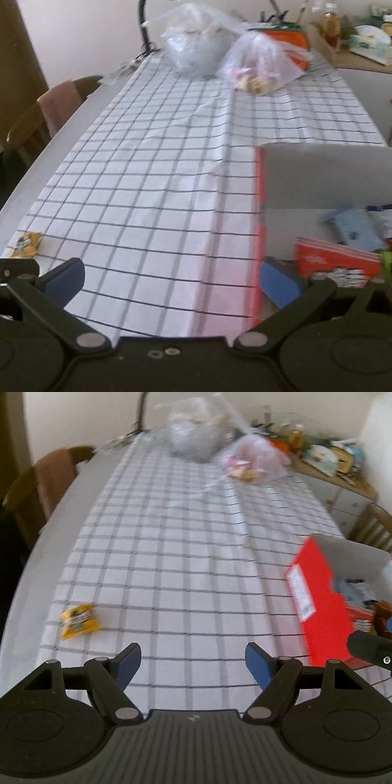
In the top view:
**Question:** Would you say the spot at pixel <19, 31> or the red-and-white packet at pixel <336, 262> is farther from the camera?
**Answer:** The spot at pixel <19, 31>.

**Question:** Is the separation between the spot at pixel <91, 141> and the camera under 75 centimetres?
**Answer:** Yes.

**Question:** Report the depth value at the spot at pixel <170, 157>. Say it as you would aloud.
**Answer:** Fifty centimetres.

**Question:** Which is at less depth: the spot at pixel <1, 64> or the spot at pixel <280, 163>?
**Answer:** The spot at pixel <280, 163>.

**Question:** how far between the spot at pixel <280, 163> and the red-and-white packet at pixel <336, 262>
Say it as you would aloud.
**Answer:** Fourteen centimetres.

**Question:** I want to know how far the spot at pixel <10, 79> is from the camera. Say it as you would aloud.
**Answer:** One hundred ninety-five centimetres.

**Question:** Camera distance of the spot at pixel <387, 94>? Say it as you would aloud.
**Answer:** Seventy-four centimetres.

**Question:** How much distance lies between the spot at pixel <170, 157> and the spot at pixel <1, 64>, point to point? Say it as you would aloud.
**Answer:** Two hundred forty centimetres.

